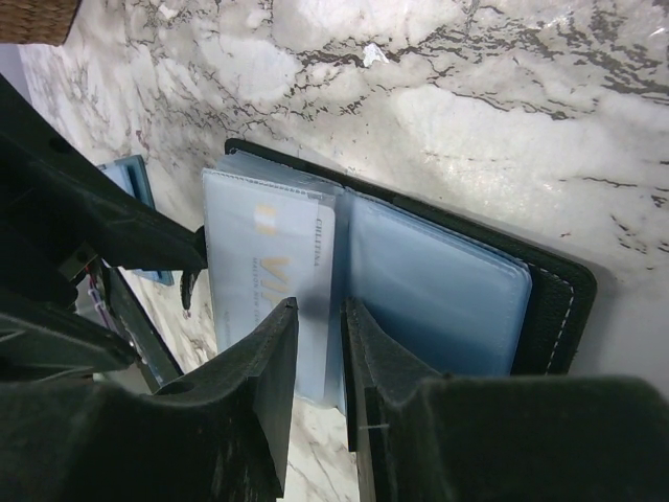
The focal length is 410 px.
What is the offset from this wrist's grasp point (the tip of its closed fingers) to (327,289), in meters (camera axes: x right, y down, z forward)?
(0.002, -0.007, -0.005)

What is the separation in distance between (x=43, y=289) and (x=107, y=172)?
0.190 meters

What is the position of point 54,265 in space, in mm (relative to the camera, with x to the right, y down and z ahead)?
(-140, 5, 200)

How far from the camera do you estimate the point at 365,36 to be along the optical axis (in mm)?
118

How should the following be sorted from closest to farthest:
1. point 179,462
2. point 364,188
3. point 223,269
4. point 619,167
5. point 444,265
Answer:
point 179,462 → point 619,167 → point 444,265 → point 364,188 → point 223,269

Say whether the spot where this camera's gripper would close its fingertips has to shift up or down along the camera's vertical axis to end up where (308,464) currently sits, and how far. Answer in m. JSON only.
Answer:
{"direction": "down", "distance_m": 0.098}

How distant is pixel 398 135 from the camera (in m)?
0.119

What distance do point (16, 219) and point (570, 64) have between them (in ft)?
0.740

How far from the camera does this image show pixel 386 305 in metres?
0.129

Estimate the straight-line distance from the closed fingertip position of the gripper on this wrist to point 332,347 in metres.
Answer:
0.019

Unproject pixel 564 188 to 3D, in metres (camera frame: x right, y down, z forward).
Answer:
(0.050, -0.014, 0.089)

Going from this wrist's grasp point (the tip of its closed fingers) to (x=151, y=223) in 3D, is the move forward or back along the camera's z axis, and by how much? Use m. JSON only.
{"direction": "forward", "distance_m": 0.022}

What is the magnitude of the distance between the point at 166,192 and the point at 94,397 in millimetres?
271

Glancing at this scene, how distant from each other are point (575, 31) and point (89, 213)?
7.38 inches

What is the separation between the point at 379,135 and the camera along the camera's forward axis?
0.124 meters

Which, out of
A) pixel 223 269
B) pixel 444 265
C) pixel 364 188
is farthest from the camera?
pixel 223 269

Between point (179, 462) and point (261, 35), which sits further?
point (261, 35)

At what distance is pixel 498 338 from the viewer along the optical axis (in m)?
0.100

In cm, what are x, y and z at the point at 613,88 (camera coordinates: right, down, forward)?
(5.2, -3.2, 7.7)

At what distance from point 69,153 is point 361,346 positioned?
0.161 meters

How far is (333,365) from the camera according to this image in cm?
16.2

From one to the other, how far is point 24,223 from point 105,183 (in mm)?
55

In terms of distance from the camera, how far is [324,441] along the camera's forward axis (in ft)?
0.675

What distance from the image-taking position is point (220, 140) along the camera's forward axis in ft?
0.663

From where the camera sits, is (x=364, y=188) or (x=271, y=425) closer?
(x=271, y=425)

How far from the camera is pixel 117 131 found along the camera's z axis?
13.16 inches

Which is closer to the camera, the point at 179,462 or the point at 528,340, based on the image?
the point at 179,462
